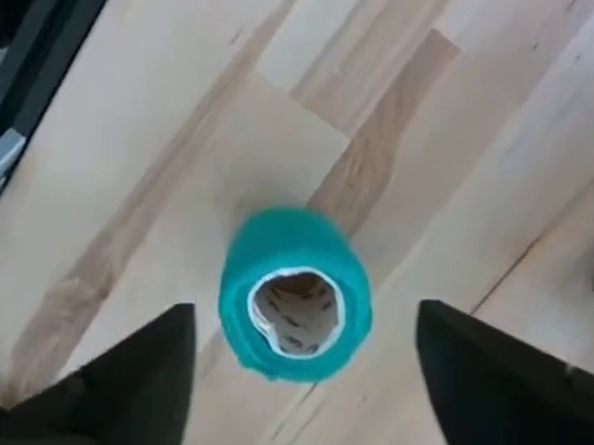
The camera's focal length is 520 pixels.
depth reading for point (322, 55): 18.6 cm
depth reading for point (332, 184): 19.8 cm
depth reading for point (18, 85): 18.0 cm
